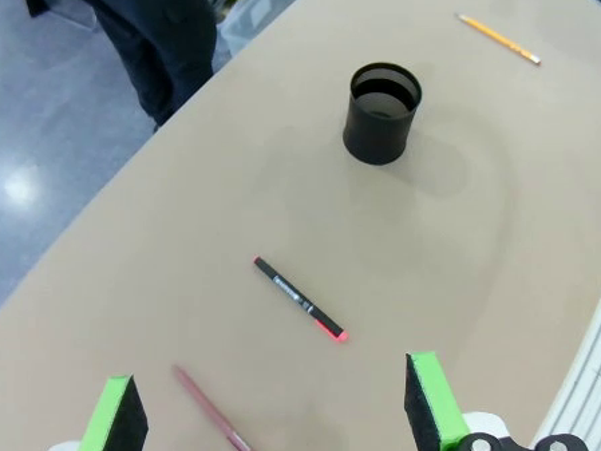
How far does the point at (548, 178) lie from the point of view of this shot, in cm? Around 60.2 cm.
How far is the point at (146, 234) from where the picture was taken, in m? Roughly 0.567 m.
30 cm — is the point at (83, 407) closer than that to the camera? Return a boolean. False
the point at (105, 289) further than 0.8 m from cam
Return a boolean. False
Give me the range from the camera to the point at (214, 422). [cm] Its depth is about 48.0 cm.
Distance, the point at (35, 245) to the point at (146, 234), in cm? I get 125.9 cm.
